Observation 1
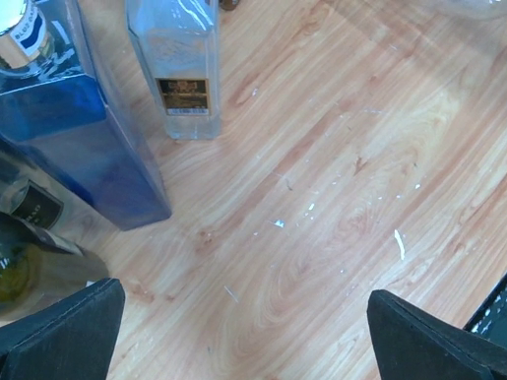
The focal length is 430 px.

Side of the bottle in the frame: left.
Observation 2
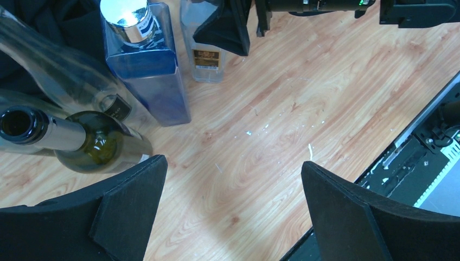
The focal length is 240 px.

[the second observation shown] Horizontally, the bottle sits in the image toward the left.
